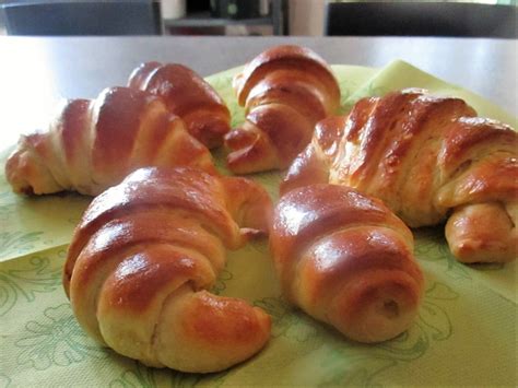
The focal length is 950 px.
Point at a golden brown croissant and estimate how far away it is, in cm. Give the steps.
Position in the image: (168, 268)
Endpoints: (166, 169), (168, 366)
Span in the image = sqrt((168 - 166)^2 + (366 - 169)^2) = 197 px
Real span ≈ 8.0 cm
Depth = focal length * real span / span in the image = 950 * 8.0 / 197 = 38.6 cm
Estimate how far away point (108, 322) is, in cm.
37.7
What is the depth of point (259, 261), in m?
0.441
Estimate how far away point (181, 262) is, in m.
0.381
